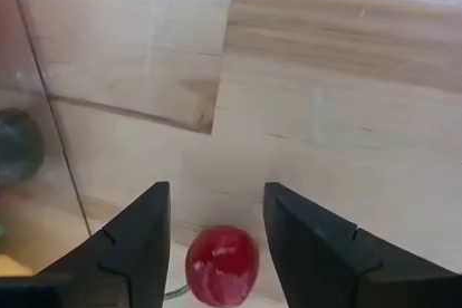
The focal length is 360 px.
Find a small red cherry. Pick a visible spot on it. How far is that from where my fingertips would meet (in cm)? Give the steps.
Where the fingertips would meet: pixel (227, 199), depth ≈ 10.9 cm
Small red cherry: pixel (222, 263), depth ≈ 10.6 cm
Ahead = object depth - fingertip depth = 10.6 - 10.9 = -0.3 cm
Right of the fingertips ≈ -0.2 cm
Down from the fingertips ≈ 1.8 cm
Straight-line distance = √(ahead² + right² + down²) = √((-0.3)² + (-0.2)² + 1.8²) = 1.8 cm
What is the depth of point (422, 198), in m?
0.098
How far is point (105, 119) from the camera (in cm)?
11.8
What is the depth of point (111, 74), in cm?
11.2
